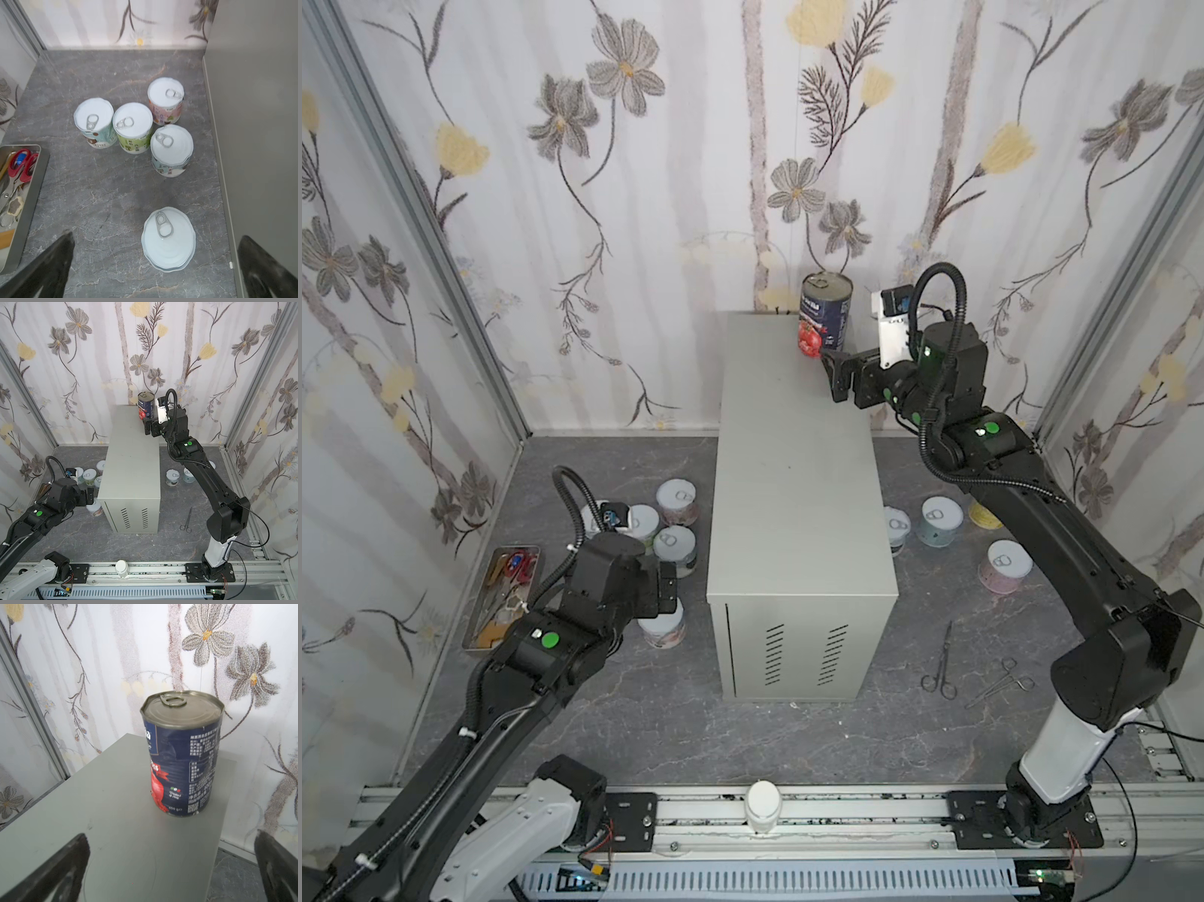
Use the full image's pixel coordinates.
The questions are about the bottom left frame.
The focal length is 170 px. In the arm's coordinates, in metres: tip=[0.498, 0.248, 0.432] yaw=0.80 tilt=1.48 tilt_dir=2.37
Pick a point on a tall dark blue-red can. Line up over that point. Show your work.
Tall dark blue-red can: at (182, 753)
Spot straight below the gripper: (173, 897)
Error right in the image ≈ 0.012 m
Error up in the image ≈ 0.061 m
Image right, in the arm's axes = (cos(yaw), sin(yaw)) = (cos(0.80), sin(0.80)) = (0.697, 0.717)
Image up, in the arm's axes = (-sin(yaw), cos(yaw)) = (-0.717, 0.697)
Move = error right · image right + error up · image up = 0.012 · (0.697, 0.717) + 0.061 · (-0.717, 0.697) = (-0.035, 0.051) m
New position = tip + move = (0.498, 0.248) + (-0.035, 0.051) = (0.463, 0.299) m
Distance to move = √((-0.035)² + 0.051²) = 0.062 m
Already lined up (within 0.02 m)? 0.062 ≥ 0.02, so no
